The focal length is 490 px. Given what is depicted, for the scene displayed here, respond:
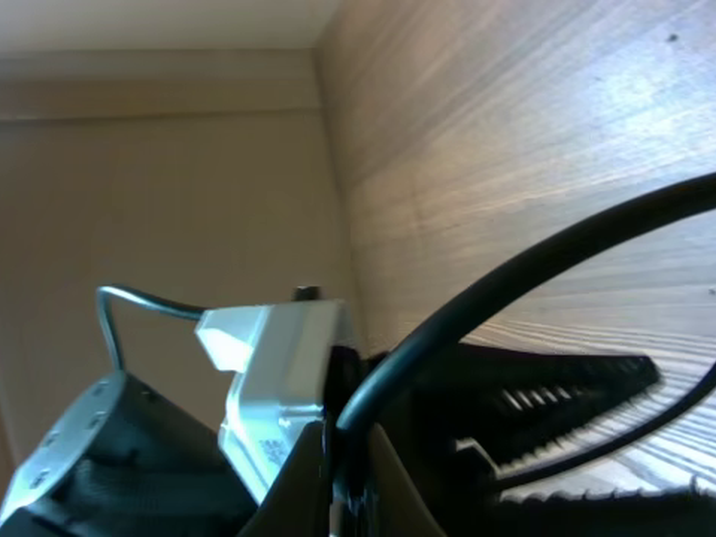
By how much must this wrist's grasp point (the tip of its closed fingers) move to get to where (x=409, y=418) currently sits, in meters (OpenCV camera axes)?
(0.021, 0.018, 0.075)

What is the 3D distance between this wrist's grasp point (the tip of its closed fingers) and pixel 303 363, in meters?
0.04

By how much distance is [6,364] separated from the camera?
739 mm

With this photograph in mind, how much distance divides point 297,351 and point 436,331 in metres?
0.06

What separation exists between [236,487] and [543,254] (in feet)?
0.52

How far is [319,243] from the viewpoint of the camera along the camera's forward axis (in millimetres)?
903

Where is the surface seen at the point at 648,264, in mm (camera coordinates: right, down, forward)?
(228, -3, 383)

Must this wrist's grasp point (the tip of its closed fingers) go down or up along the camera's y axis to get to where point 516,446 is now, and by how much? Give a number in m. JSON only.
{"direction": "down", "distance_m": 0.033}

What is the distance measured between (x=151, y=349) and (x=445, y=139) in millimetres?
580

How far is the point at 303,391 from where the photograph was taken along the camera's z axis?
0.12 meters

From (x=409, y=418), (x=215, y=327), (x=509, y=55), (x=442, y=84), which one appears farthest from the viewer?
(x=442, y=84)

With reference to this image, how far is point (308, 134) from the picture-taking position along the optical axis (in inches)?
35.38

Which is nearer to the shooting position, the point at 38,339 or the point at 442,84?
the point at 442,84

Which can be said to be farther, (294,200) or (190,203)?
(294,200)

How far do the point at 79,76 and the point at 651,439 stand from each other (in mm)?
908

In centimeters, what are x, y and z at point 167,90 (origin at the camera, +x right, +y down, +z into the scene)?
(-32.5, -30.4, 81.3)

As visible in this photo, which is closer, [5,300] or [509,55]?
[509,55]

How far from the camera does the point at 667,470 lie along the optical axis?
1.314 ft

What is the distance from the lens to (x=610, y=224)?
0.09m

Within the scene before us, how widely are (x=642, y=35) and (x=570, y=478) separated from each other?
16.31 inches

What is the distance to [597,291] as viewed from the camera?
430 mm

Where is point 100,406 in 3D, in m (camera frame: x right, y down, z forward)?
(-0.095, 0.051, 0.175)

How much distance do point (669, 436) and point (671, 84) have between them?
27.1 cm

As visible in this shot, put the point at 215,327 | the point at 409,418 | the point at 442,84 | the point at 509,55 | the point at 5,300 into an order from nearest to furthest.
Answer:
the point at 215,327 → the point at 409,418 → the point at 509,55 → the point at 442,84 → the point at 5,300

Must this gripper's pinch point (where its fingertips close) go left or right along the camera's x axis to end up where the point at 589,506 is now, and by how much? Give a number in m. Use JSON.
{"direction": "right", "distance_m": 0.062}

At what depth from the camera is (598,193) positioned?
0.41m

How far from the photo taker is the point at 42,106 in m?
0.75
